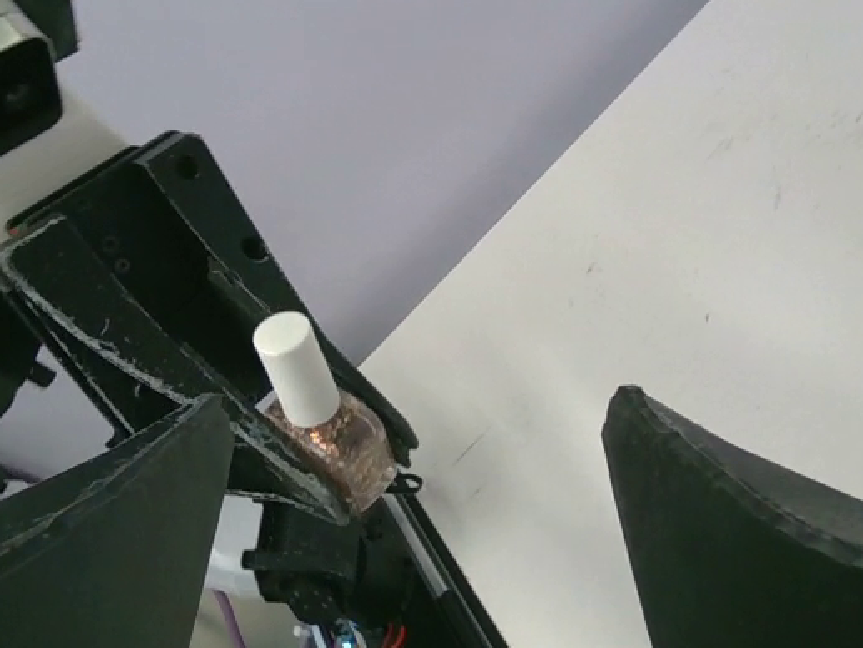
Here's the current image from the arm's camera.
Input: Does the bottle @ (x=333, y=426) appear to the left of the jaws? (yes/no)
Output: Yes
Input: Along the camera's axes, how far is it from the white cap @ (x=284, y=339) to the bottle @ (x=333, y=426) in each of left/right, up/down and forward/back? Report lengths in cm.
Output: Right by 1.0 centimetres, down by 2.5 centimetres and forward by 1.8 centimetres
